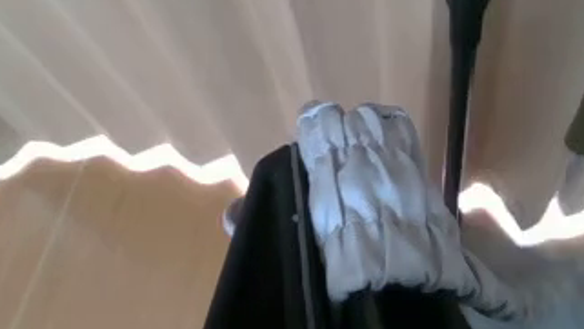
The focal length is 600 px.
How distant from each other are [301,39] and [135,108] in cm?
48.6

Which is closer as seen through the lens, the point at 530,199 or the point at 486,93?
the point at 486,93

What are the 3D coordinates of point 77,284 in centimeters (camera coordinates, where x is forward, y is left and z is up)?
(134.9, 50.2, -28.0)

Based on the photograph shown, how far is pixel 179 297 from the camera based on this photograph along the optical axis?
1.271m

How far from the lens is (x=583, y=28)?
66.9cm

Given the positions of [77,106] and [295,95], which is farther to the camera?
[77,106]

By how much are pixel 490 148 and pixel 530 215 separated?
26.6cm

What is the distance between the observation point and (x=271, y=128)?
3.595ft

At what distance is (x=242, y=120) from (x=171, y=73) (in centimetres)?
16.8

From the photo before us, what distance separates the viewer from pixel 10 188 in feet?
5.023

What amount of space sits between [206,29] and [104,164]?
2.435ft

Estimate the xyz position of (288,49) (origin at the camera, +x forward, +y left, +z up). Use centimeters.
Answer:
(84.2, 0.7, 16.1)

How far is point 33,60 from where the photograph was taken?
109.6cm

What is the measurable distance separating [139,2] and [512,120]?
56.1 centimetres

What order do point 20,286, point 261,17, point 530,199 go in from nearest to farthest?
1. point 261,17
2. point 530,199
3. point 20,286

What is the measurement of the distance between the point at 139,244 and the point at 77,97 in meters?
0.372

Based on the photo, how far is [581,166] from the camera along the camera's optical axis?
93.0 cm

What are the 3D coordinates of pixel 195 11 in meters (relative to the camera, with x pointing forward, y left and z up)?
(0.829, 0.135, 0.213)

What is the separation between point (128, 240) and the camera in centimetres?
136.7

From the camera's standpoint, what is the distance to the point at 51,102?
1.261 m

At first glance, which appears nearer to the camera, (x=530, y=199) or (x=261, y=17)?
(x=261, y=17)

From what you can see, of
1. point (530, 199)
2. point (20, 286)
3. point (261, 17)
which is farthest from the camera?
point (20, 286)

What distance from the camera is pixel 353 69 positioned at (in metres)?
0.855
